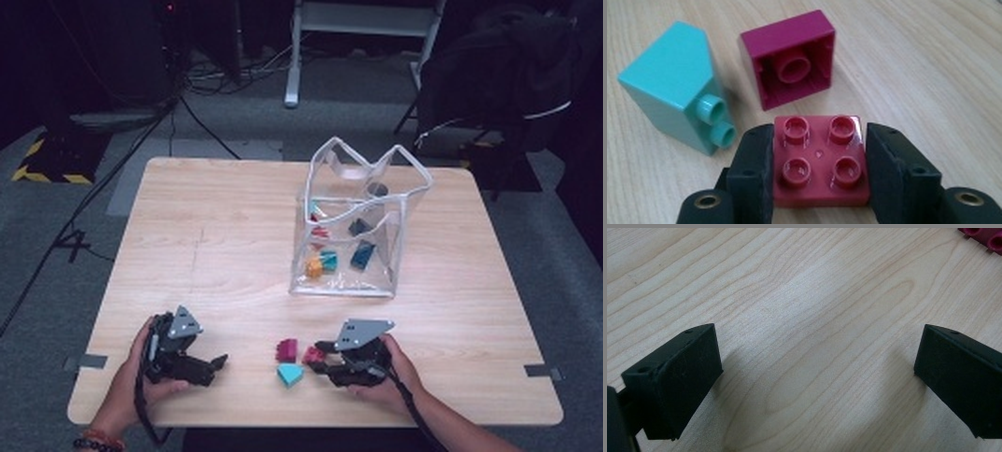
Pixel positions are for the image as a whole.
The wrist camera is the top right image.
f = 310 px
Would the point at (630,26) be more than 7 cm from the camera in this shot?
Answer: Yes
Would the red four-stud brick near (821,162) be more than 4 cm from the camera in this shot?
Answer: Yes
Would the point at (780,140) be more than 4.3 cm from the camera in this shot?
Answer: Yes
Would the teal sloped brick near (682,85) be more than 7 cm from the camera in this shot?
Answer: Yes
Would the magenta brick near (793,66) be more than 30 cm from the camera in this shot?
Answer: No
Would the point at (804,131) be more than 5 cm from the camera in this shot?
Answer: Yes
